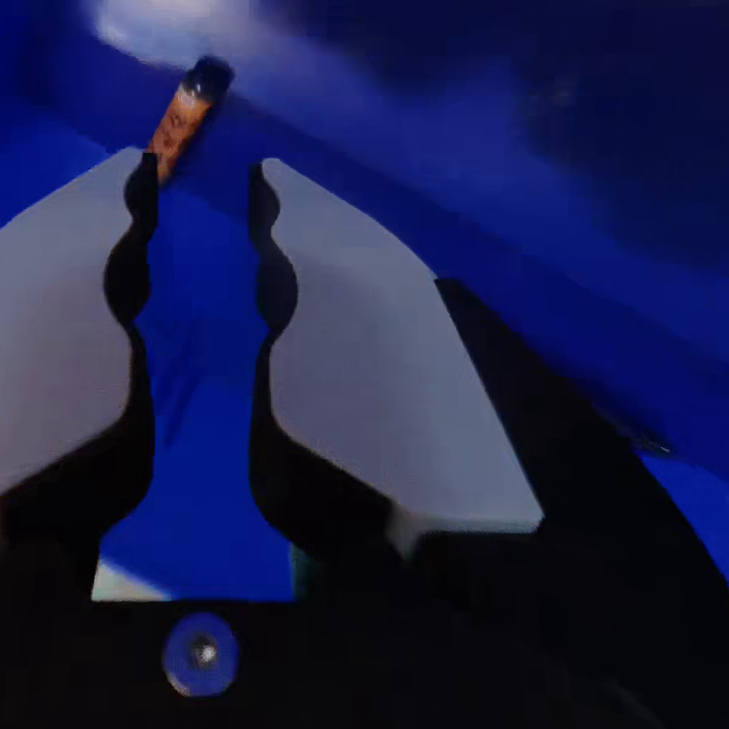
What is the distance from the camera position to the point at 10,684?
0.050 m

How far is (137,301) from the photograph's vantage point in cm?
10.0

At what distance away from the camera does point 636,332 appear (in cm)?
20.3

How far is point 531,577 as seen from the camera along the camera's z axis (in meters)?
0.070

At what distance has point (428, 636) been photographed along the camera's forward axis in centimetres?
6.0

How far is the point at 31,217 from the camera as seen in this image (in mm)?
94

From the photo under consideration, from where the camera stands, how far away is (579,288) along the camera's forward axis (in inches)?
7.58

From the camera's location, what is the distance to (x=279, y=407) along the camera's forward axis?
78 mm

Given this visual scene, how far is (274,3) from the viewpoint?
0.135 meters
